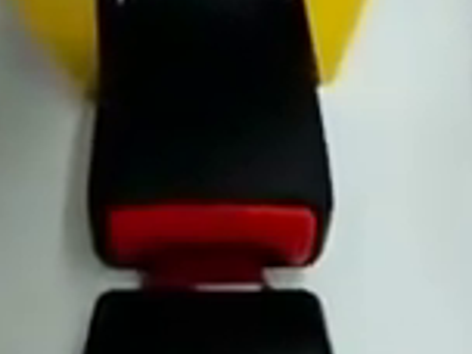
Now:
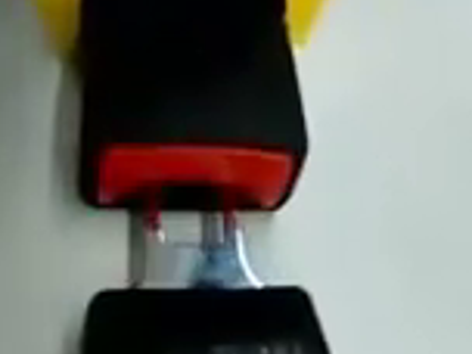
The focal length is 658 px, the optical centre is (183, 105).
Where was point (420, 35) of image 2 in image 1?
out of view
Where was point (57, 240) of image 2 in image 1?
out of view
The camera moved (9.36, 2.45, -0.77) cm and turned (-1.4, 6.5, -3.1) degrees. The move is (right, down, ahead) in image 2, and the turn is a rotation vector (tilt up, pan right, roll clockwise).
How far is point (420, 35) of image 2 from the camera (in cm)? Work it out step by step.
In image 1: out of view, so can't triangulate
Depth by eye ~ 20.1 cm
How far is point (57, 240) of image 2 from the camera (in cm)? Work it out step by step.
In image 1: out of view, so can't triangulate
Depth by eye ~ 15.2 cm
